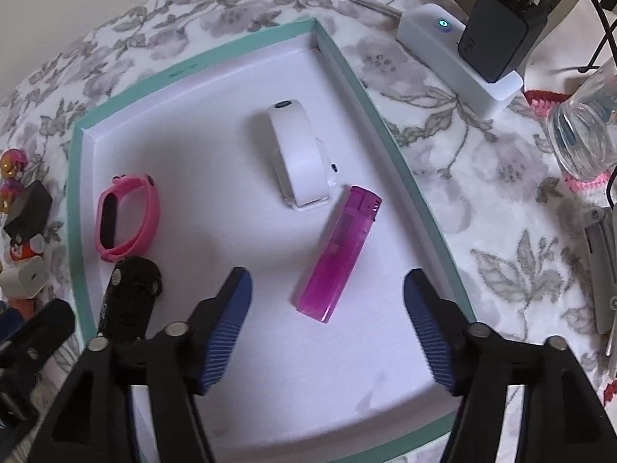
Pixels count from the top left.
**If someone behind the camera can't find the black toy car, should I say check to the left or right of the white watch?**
left

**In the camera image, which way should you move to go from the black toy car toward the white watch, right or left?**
right

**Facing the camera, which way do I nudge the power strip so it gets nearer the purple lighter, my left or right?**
right

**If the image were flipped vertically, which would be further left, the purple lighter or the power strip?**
the purple lighter

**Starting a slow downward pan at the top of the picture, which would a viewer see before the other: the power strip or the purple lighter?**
the power strip

